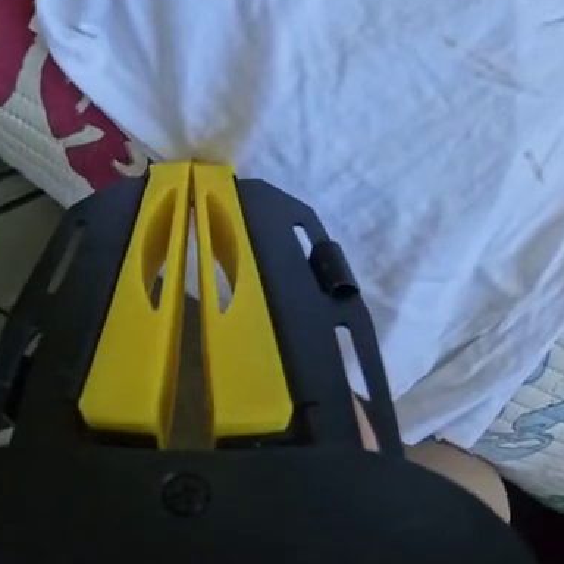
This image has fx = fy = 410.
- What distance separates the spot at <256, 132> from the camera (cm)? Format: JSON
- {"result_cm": 14.7}
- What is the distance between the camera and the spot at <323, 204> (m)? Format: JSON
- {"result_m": 0.162}
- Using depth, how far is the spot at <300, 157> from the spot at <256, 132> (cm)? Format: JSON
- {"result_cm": 2.0}
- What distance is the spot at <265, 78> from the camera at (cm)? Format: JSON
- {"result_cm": 13.9}
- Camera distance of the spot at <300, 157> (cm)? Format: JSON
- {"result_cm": 15.4}
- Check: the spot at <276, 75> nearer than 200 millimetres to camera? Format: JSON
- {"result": true}
